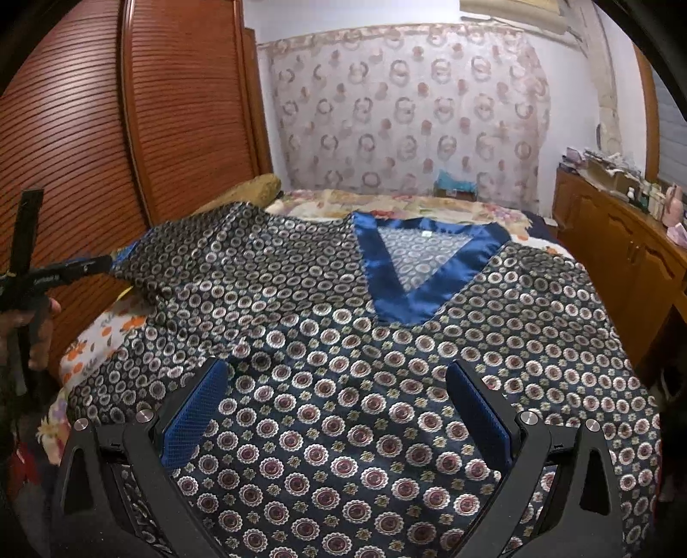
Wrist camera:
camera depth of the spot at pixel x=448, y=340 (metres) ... 0.205
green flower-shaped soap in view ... N.
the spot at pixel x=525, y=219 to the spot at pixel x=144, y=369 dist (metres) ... 1.530
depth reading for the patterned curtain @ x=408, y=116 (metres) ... 1.682
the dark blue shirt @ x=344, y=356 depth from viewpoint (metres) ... 0.204
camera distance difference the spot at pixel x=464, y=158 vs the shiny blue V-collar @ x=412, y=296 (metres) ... 1.450
